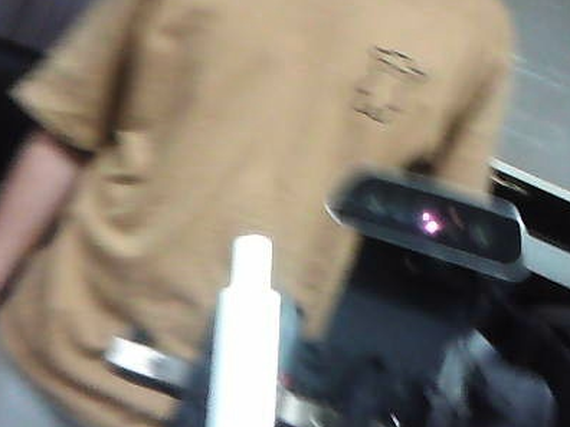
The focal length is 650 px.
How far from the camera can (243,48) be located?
0.58m

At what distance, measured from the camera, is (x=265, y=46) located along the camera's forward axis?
0.58m

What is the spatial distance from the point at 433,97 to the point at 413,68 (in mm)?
32

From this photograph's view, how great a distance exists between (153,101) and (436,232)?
1.426 feet

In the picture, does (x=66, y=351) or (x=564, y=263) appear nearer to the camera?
(x=66, y=351)

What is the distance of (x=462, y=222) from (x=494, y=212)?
0.039 ft

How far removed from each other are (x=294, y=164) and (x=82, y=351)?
0.29 meters

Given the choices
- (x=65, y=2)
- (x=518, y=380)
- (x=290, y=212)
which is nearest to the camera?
(x=518, y=380)

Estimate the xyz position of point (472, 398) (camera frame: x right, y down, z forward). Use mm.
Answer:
(55, 54, 193)

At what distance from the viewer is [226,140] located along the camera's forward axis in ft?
1.95

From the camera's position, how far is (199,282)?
0.62 metres

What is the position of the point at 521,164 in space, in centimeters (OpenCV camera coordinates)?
(50.1, -10.4, 137.4)

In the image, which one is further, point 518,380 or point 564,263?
point 564,263

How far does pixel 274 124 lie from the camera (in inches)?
23.16

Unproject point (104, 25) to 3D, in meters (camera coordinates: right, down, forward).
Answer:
(-0.185, -0.193, 0.667)

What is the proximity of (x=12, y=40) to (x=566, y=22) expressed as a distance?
1.16 metres

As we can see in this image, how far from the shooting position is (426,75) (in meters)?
0.58

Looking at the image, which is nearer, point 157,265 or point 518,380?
point 518,380

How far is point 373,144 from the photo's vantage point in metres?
0.59

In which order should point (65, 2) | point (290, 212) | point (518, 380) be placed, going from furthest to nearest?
point (65, 2) > point (290, 212) > point (518, 380)

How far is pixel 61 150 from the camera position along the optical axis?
0.73 meters

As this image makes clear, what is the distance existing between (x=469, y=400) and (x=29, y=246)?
67.1 cm

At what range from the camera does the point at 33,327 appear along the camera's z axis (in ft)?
2.33
